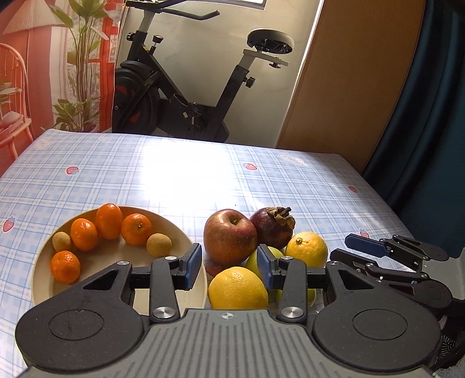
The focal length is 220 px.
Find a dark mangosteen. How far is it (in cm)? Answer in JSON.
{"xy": [272, 225], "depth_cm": 26.3}
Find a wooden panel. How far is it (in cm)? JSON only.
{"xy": [349, 87], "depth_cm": 51.6}
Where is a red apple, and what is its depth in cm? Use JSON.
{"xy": [230, 237], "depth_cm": 22.9}
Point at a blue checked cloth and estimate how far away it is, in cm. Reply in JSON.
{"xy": [189, 174], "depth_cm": 38.6}
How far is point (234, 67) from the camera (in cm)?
109.9
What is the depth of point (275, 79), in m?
1.07
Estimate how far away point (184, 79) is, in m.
1.20
